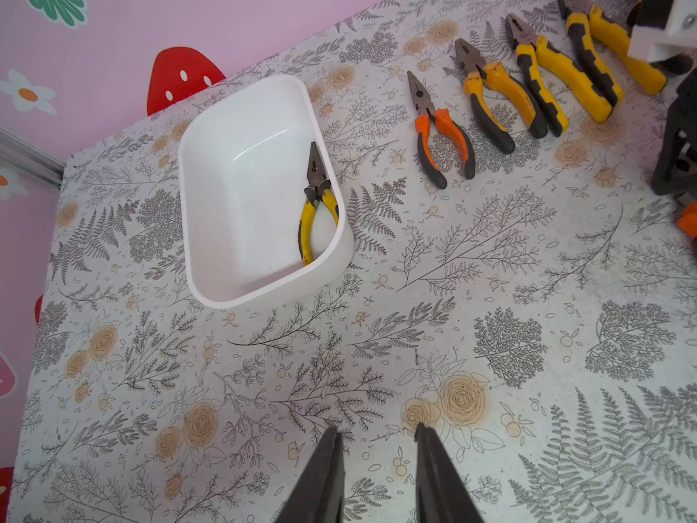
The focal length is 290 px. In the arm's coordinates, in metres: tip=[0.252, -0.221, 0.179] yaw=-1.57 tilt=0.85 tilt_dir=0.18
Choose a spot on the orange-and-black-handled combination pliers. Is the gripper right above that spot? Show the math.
Orange-and-black-handled combination pliers: pixel (448, 127)
Where the gripper would land: (428, 407)
Gap right in the image ≈ 0.037 m
Gap up in the image ≈ 0.252 m
Image right, in the arm's axes = (cos(yaw), sin(yaw)) = (cos(-1.57), sin(-1.57)) = (0.001, -1.000)
Image up, in the arm's axes = (-sin(yaw), cos(yaw)) = (1.000, 0.001)
Move = gap right * image right + gap up * image up = 0.037 * (0.001, -1.000) + 0.252 * (1.000, 0.001) = (0.252, -0.037) m
New position = tip + move = (0.252, -0.221) + (0.252, -0.037) = (0.504, -0.258) m
Distance to move = sqrt(0.252^2 + (-0.037)^2) = 0.255 m
Lined up (within 0.02 m)? 0.255 >= 0.02, so no
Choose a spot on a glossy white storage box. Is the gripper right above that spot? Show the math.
Glossy white storage box: pixel (245, 146)
Where the gripper would land: (428, 407)
Gap right in the image ≈ -0.210 m
Gap up in the image ≈ 0.282 m
Image right, in the arm's axes = (cos(yaw), sin(yaw)) = (cos(-1.57), sin(-1.57)) = (0.001, -1.000)
Image up, in the arm's axes = (-sin(yaw), cos(yaw)) = (1.000, 0.001)
Move = gap right * image right + gap up * image up = -0.210 * (0.001, -1.000) + 0.282 * (1.000, 0.001) = (0.282, 0.210) m
New position = tip + move = (0.252, -0.221) + (0.282, 0.210) = (0.534, -0.011) m
Distance to move = sqrt(0.282^2 + 0.210^2) = 0.352 m
Lined up (within 0.02 m)? 0.352 >= 0.02, so no
